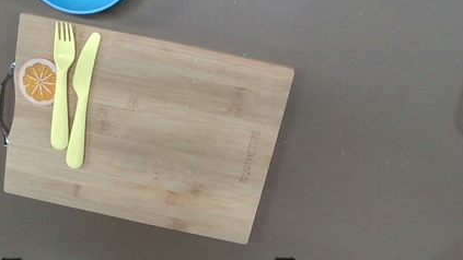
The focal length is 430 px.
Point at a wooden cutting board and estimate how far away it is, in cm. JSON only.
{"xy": [184, 118], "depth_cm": 51.6}
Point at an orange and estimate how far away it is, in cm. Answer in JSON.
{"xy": [37, 72], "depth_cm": 51.4}
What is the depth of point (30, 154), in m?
0.546
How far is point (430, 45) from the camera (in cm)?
48.5
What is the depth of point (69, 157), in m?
0.536
